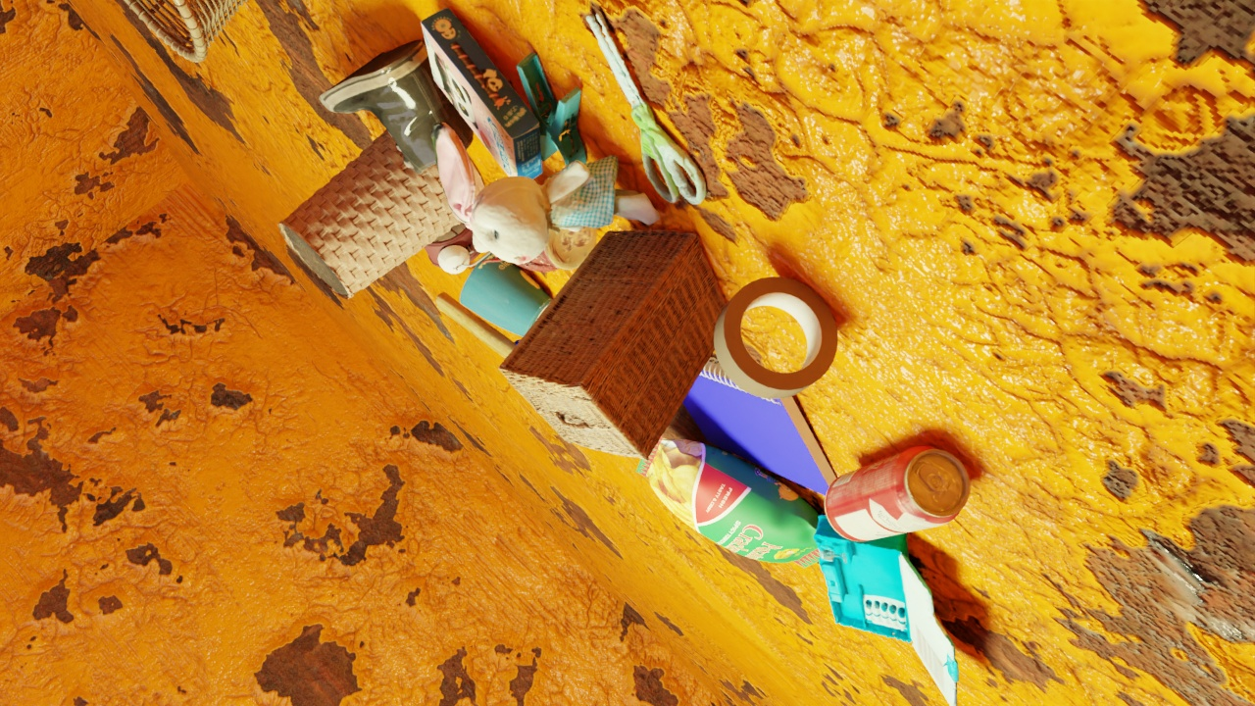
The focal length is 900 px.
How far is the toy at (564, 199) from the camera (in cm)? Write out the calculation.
Opposite edges: (447, 202), (659, 216)
Physical size ≈ 19.1 cm
Apparent size = √((659 - 447)² + (216 - 202)²) = 212 px
Depth = focal length × physical size / apparent size = 900 × 19.1 / 212 = 81.1 cm
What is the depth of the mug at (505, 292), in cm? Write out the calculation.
Opposite edges: (468, 275), (540, 314)
Physical size ≈ 11.1 cm
Apparent size = √((540 - 468)² + (314 - 275)²) = 82 px
Depth = focal length × physical size / apparent size = 900 × 11.1 / 82 = 121.8 cm
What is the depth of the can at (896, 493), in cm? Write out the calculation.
Opposite edges: (830, 524), (965, 469)
Physical size ≈ 12.9 cm
Apparent size = √((965 - 830)² + (524 - 469)²) = 146 px
Depth = focal length × physical size / apparent size = 900 × 12.9 / 146 = 79.5 cm
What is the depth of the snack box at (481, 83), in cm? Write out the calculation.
Opposite edges: (422, 20), (541, 171)
Physical size ≈ 18.1 cm
Apparent size = √((541 - 422)² + (171 - 20)²) = 192 px
Depth = focal length × physical size / apparent size = 900 × 18.1 / 192 = 84.8 cm
